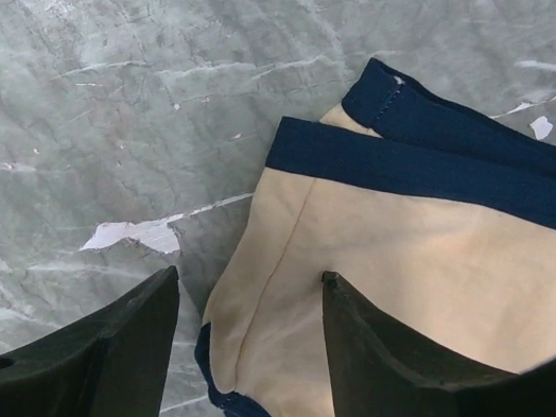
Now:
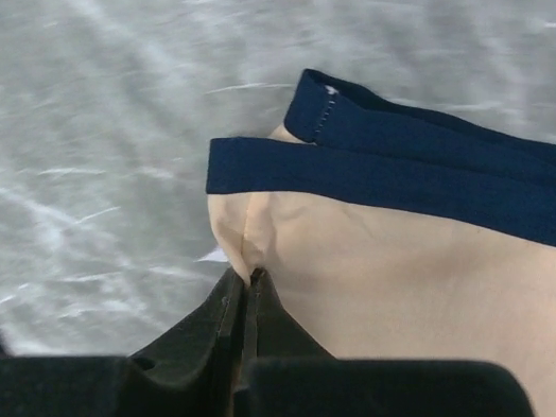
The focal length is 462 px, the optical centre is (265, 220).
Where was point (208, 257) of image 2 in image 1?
[88, 245]
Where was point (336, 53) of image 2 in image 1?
[169, 26]
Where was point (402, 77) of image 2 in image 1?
[234, 42]
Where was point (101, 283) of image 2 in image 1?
out of view
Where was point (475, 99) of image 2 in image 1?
[302, 55]
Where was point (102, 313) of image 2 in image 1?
out of view
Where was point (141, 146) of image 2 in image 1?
out of view
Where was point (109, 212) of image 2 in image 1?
out of view
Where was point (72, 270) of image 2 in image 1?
out of view
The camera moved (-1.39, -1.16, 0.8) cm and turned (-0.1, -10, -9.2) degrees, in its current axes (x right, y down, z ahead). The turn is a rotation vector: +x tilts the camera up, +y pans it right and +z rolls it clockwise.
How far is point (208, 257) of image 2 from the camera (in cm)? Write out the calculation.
Same point in image 1: (88, 245)
Lens distortion: small
Corrected for the turn = (88, 245) rotated by (0.1, 10, 9.2) degrees = (174, 222)
Parallax in y = 222 - 257 = -35 px
Pixels from centre = 222 - 220 = 2 px
Depth = (focal length * move down - pixels from centre * move ahead) / parallax = (462 * (-1.16) - 2 * 0.8) / (-35) = (-535.92 - 1.6) / (-35) = -537.52 / (-35) = 15.4 cm
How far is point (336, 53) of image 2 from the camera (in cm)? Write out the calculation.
Same point in image 1: (169, 26)
Lens distortion: small
Corrected for the turn = (169, 26) rotated by (0.1, 10, 9.2) degrees = (282, 22)
Parallax in x = 282 - 336 = -54 px
Pixels from centre = 282 - 265 = 17 px
Depth = (focal length * move right - pixels from centre * move ahead) / parallax = (462 * (-1.39) - 17 * 0.8) / (-54) = (-642.18 - 13.6) / (-54) = -655.78 / (-54) = 12.1 cm
